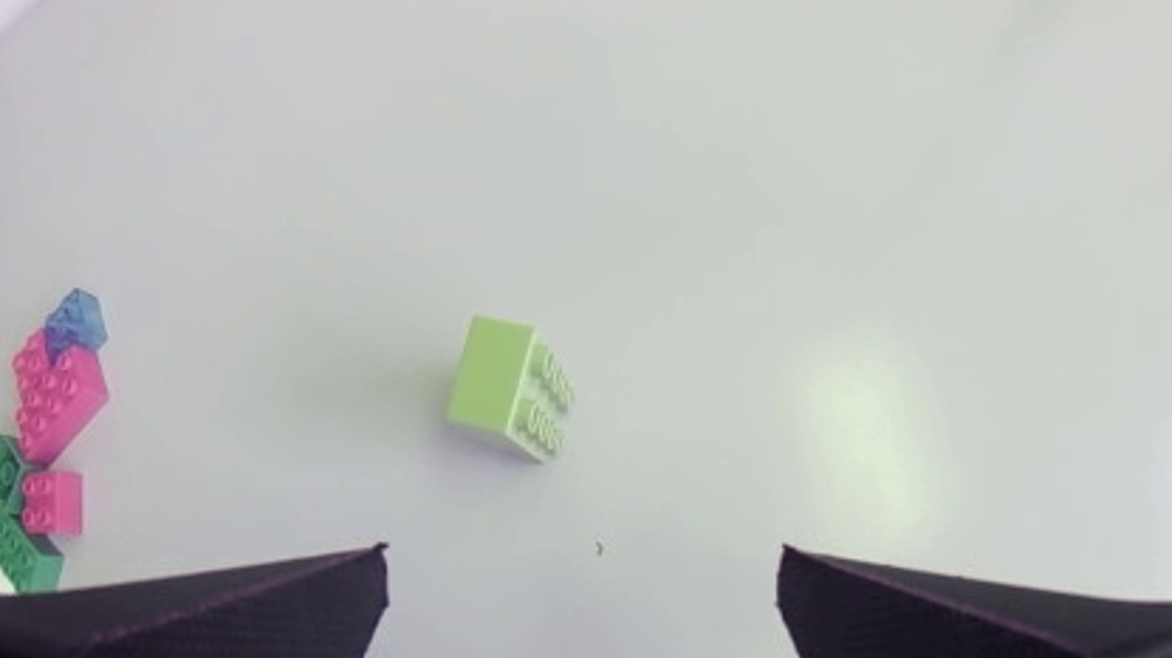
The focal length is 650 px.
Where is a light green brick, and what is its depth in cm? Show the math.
Location: (512, 388)
Endpoints: (500, 440), (530, 326)
Span in the image = √((530 - 500)² + (440 - 326)²) = 118 px
Actual span ≈ 3.2 cm
Distance = focal length × actual span / span in the image = 650 × 3.2 / 118 = 17.6 cm
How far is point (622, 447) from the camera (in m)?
0.230
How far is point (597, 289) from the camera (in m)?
0.244
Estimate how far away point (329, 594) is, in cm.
9.5
